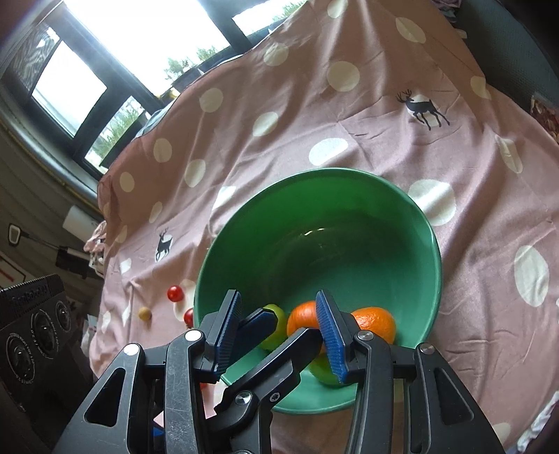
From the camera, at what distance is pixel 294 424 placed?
153mm

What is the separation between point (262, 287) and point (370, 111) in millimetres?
348

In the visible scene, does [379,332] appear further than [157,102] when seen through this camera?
No

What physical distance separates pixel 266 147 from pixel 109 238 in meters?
0.66

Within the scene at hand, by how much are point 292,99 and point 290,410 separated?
0.50 metres

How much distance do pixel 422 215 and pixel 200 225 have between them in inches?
14.46

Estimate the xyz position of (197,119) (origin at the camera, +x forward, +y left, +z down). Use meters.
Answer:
(0.463, 0.206, -0.306)

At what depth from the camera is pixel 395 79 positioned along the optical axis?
26.9 cm

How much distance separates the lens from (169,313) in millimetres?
326

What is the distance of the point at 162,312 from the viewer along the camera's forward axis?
338mm

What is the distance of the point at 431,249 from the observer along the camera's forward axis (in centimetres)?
11.3

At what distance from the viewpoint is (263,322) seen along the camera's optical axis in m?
0.12

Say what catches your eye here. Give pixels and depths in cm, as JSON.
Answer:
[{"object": "green bowl", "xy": [349, 244], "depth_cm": 22.2}, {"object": "small yellow fruit", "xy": [144, 313], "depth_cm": 34.0}]

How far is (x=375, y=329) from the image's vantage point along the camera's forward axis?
5.45 inches

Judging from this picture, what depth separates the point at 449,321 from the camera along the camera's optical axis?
0.14m

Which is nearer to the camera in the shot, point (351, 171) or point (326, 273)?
point (351, 171)

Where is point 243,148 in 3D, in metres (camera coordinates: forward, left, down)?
(0.427, 0.075, -0.194)

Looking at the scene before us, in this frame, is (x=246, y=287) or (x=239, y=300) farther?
(x=246, y=287)
